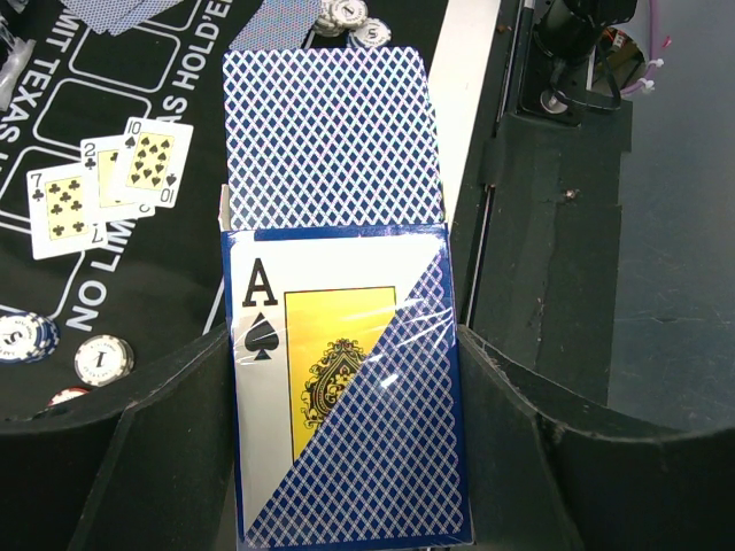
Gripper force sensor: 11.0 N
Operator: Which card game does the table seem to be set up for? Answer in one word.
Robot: Poker
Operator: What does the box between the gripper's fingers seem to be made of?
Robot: It seems to be made of thin printed cardboard.
Operator: Camera distance of the point at (641, 301)? Answer in a sentence.
Robot: That's 431 millimetres.
Operator: Let me check the distance from the point at (379, 522) to the deck box at (345, 447). Tell me briefly.
Robot: 22 millimetres
Operator: What's the distance to the deck box at (345, 447) from the camera position? Answer in a sentence.
Robot: I'd say 121 millimetres.
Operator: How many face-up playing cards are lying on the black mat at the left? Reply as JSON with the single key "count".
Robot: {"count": 3}
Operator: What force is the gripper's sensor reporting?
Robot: 11.0 N
